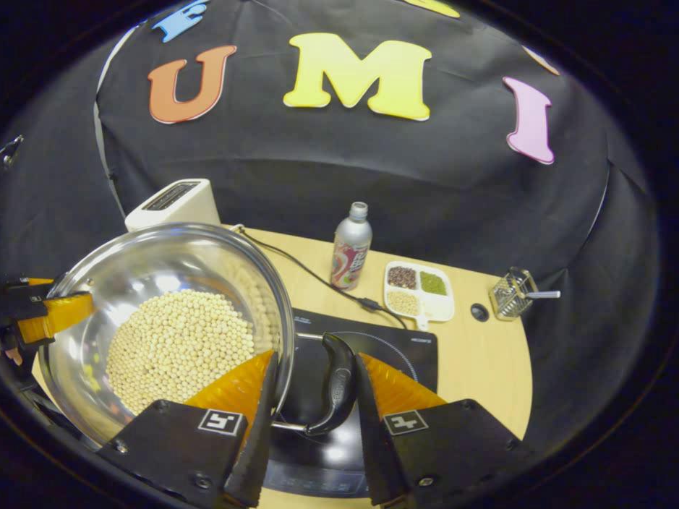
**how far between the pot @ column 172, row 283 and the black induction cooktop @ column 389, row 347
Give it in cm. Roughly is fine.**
31 cm.

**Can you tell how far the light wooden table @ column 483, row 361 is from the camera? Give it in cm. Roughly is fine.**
31 cm.

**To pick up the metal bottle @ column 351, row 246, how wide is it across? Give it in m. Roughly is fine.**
0.06 m.

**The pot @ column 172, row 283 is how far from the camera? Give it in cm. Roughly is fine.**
23 cm.

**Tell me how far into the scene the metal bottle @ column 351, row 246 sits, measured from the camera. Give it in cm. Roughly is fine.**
38 cm.

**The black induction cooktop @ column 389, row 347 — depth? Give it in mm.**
315 mm.

